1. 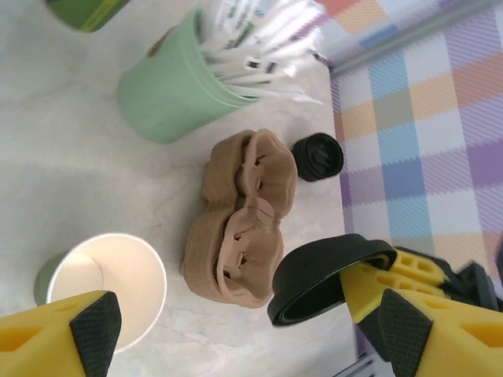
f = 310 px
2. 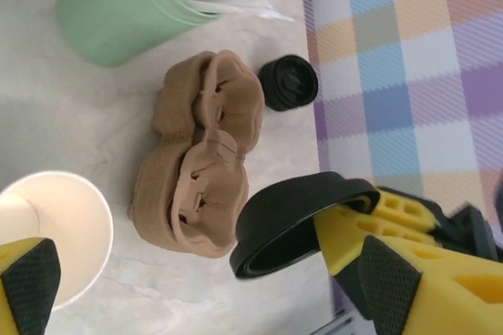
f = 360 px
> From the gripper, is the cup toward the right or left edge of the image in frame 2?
Left.
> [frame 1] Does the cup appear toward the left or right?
Left.
